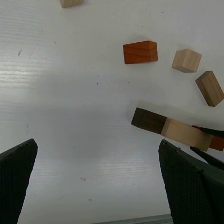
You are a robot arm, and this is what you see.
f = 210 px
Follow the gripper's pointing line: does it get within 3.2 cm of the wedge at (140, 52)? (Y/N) N
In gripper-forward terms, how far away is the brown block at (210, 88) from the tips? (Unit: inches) 7.6 in.
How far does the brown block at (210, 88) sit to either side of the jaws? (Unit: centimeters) Roughly 19.0 cm right for the brown block at (210, 88).
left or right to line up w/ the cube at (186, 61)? right
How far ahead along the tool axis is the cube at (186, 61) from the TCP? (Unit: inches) 7.7 in.
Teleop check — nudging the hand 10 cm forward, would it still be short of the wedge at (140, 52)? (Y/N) Y
